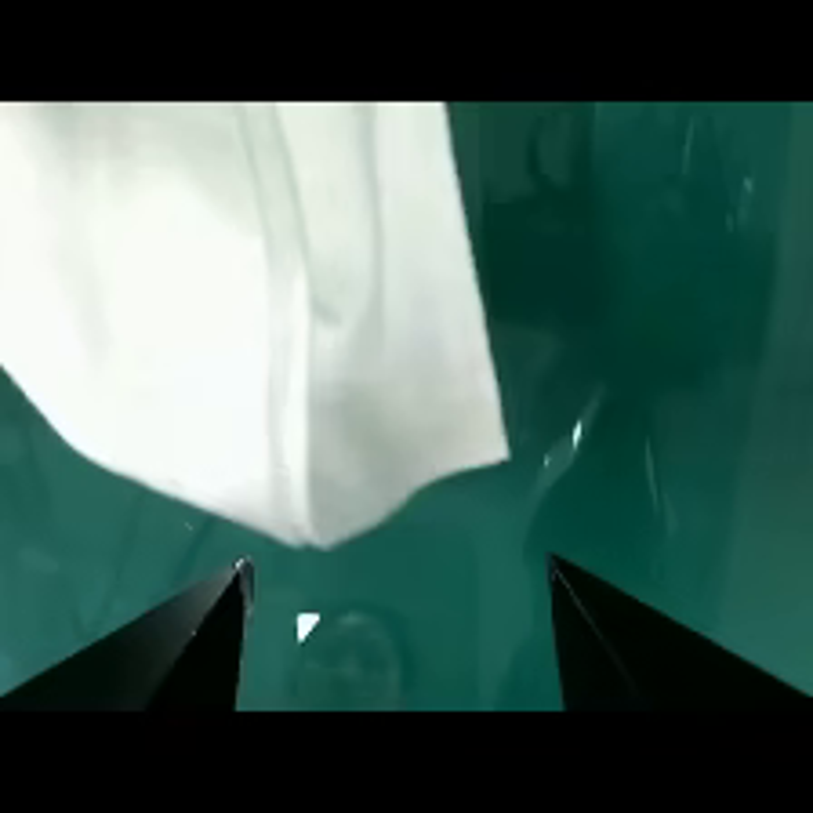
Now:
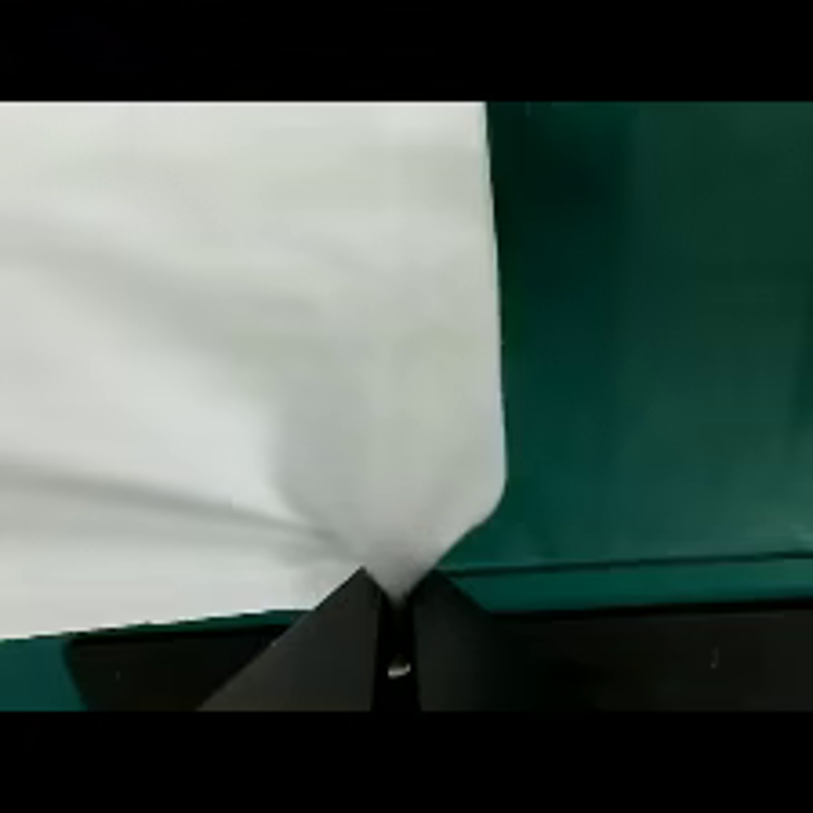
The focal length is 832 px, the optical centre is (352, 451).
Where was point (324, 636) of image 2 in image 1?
on the gripper
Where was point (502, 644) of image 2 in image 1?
on the gripper
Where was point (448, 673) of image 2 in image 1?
on the gripper
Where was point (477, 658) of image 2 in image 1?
on the gripper
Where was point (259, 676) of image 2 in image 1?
on the gripper
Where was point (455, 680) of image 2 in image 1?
on the gripper
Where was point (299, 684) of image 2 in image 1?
on the gripper
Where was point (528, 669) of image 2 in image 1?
on the gripper
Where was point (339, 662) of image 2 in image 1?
on the gripper
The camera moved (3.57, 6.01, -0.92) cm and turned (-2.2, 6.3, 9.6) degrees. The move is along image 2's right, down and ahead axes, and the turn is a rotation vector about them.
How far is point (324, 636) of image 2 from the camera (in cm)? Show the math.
Match in image 1: it moves with the camera, so can't triangulate
Depth ≈ 12.7 cm
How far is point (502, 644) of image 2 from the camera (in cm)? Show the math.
Match in image 1: it moves with the camera, so can't triangulate
Depth ≈ 12.3 cm
